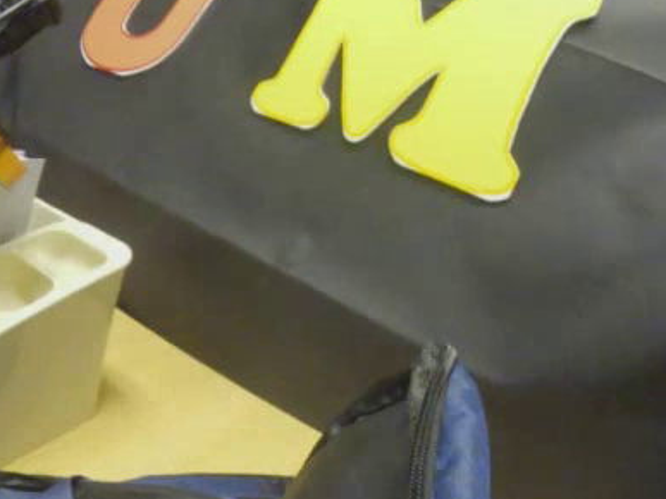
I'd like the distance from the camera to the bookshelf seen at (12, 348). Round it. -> I'd estimate 0.38 m.
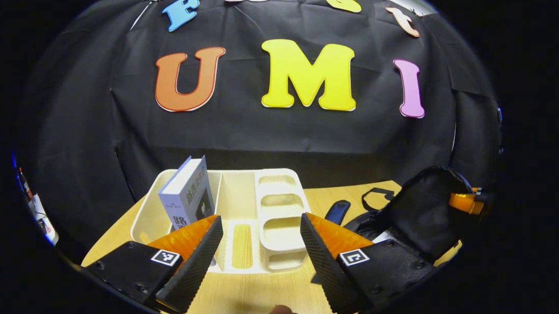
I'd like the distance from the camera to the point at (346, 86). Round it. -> I'd estimate 0.51 m.
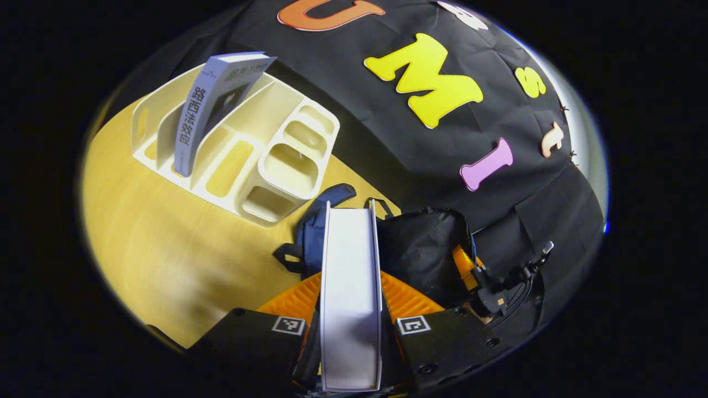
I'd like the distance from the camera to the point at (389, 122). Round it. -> I'd estimate 0.51 m.
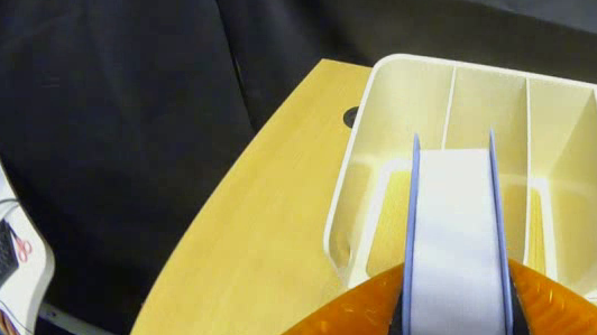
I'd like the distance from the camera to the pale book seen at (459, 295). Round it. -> I'd estimate 0.10 m.
